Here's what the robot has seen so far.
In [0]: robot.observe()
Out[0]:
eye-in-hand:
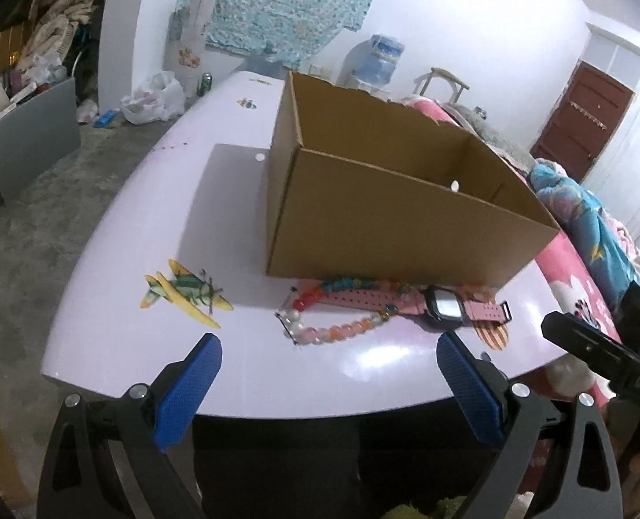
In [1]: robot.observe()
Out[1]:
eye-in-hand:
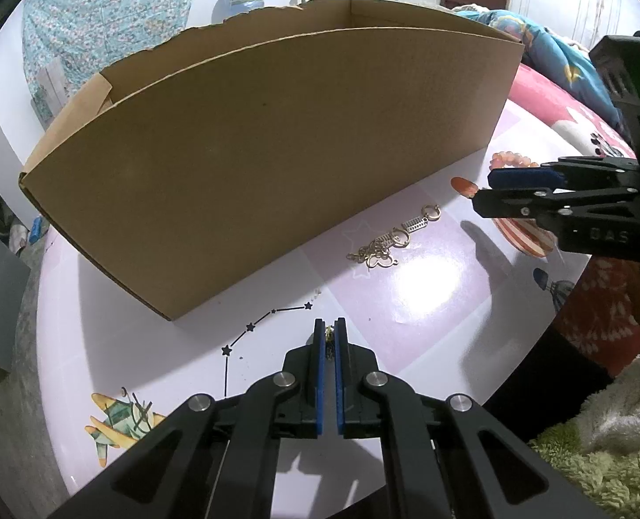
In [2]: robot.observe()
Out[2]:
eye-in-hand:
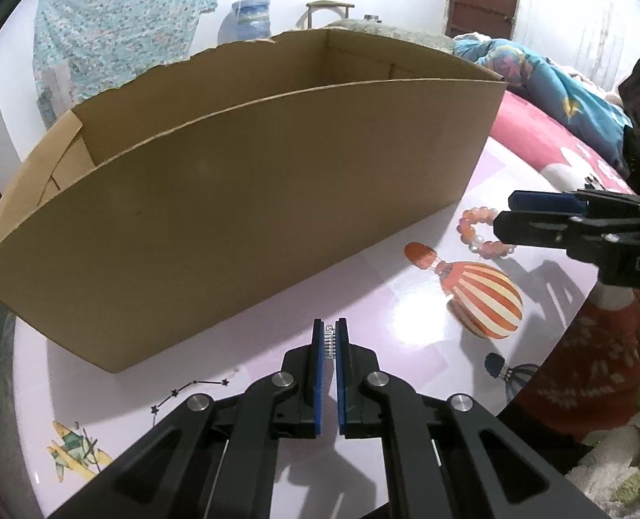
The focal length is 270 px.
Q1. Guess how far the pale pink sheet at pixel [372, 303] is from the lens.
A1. 15 cm.

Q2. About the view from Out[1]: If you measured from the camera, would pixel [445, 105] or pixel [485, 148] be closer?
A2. Pixel [445, 105].

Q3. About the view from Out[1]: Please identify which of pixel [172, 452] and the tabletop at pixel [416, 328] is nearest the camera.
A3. Pixel [172, 452].

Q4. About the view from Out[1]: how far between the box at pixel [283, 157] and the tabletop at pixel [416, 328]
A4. 10 cm.

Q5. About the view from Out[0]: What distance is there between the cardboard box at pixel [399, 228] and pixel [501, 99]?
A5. 286 cm.

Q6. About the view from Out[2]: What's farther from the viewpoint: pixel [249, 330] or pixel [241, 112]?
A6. Pixel [249, 330].

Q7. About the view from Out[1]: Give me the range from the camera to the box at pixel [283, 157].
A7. 10 cm.

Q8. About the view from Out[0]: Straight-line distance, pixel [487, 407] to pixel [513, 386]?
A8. 1 cm.

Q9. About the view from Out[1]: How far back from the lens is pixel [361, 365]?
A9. 9 cm.

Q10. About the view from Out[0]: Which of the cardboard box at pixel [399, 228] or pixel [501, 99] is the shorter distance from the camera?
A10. The cardboard box at pixel [399, 228].

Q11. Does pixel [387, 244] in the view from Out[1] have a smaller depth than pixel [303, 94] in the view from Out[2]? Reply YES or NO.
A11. NO.

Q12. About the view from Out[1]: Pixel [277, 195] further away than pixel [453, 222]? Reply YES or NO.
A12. NO.

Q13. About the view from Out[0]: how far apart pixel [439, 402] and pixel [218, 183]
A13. 30 cm.

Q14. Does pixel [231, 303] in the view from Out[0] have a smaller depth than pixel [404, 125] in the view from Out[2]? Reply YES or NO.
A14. NO.

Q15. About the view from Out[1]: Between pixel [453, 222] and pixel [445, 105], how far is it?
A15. 8 cm.

